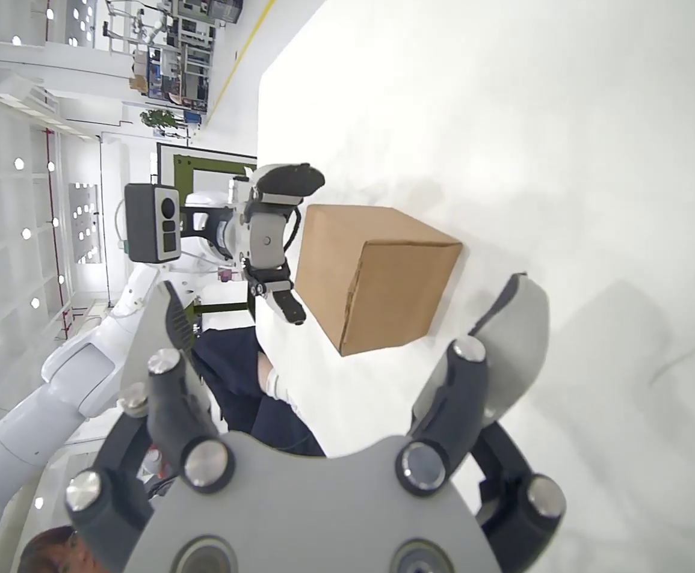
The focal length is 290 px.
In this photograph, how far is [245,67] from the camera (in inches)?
103.53

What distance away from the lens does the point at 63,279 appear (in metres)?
5.030

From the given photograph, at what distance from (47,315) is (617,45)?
25.068 ft

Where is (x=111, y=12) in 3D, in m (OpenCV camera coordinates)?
(-3.401, -3.935, 3.182)

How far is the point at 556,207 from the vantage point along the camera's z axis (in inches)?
5.64

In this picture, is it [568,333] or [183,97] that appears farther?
[183,97]

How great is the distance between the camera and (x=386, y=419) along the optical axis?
293mm

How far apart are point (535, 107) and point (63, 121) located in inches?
276.90

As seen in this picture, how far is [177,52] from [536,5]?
5463 millimetres

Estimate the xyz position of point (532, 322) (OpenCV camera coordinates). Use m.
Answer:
(0.051, 0.010, 0.081)

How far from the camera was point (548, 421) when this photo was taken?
0.160m

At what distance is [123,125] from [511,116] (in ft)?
22.807

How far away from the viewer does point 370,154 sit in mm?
266

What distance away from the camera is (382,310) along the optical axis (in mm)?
194

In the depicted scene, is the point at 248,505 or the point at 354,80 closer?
the point at 248,505

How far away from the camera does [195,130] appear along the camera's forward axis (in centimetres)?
458.0

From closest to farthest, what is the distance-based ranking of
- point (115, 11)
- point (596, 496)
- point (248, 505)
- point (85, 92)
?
point (248, 505)
point (596, 496)
point (115, 11)
point (85, 92)

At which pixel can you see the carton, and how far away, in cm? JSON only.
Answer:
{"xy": [372, 274], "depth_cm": 17.4}
